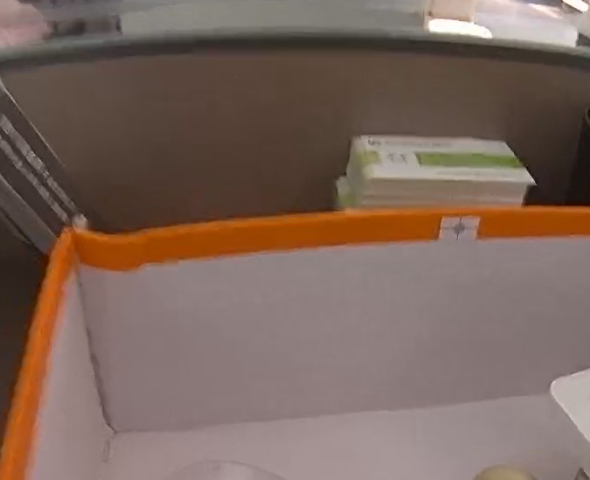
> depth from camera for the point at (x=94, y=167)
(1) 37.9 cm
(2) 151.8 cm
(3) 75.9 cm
(1)
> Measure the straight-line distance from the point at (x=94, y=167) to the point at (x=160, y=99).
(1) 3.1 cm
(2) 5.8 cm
(2)
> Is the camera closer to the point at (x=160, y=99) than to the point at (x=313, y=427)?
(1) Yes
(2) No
(2)
